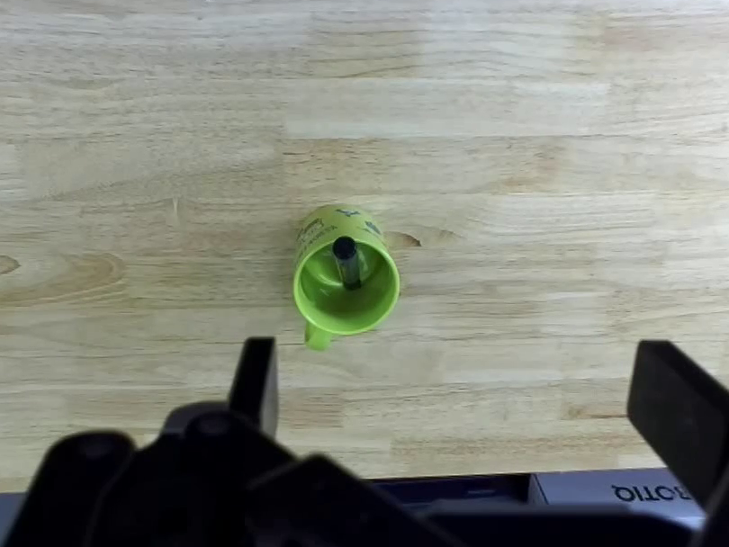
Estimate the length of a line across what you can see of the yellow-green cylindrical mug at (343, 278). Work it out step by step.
True size ≈ 11.6 cm
Opposite edges: (324, 206), (358, 332)
Size in the image = √((358 − 324)² + (332 − 206)²) = 131 px
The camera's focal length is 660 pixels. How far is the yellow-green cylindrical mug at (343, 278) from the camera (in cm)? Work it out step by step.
Depth = focal length × true size / size in the image = 660 × 11.6 / 131 = 58.4 cm
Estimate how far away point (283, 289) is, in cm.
63.1
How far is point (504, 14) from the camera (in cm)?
54.0
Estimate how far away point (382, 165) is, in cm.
58.7
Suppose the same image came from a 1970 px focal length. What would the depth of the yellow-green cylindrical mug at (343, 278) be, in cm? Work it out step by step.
Depth = focal length × true size / size in the image = 1970 × 11.6 / 131 = 174.4 cm
